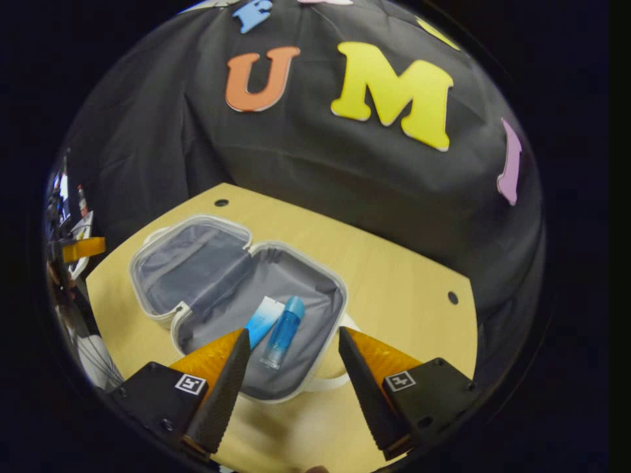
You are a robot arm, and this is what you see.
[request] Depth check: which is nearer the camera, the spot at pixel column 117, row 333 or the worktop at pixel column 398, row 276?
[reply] The spot at pixel column 117, row 333, by the look of it.
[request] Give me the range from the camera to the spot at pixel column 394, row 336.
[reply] Roughly 368 millimetres.
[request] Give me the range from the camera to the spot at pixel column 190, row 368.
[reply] Depth: 76 millimetres.
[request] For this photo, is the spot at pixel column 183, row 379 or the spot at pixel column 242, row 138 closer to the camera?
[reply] the spot at pixel column 183, row 379
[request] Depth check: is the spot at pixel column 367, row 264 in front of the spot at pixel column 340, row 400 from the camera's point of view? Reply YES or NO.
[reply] NO
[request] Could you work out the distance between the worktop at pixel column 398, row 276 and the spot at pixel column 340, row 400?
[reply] It comes to 369 millimetres.
